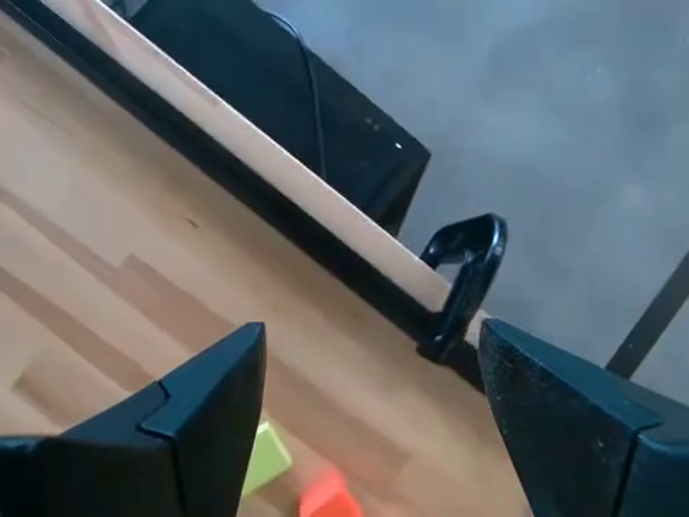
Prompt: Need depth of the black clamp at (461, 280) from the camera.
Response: about 287 millimeters

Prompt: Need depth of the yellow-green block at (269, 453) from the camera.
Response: about 289 millimeters

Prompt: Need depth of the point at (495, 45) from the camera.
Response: about 1234 millimeters

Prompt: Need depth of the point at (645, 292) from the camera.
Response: about 1237 millimeters

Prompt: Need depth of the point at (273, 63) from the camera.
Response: about 669 millimeters

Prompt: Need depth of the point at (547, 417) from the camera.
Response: about 79 millimeters

